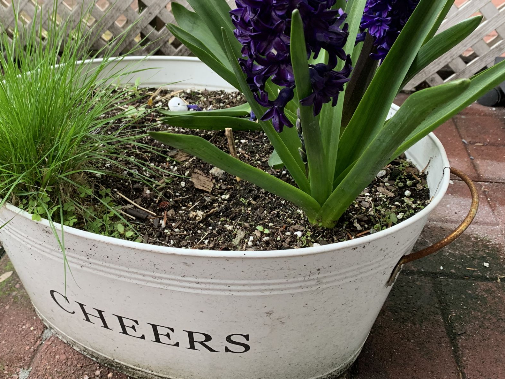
* **true length of the rusty metal handle:** 5 inches.
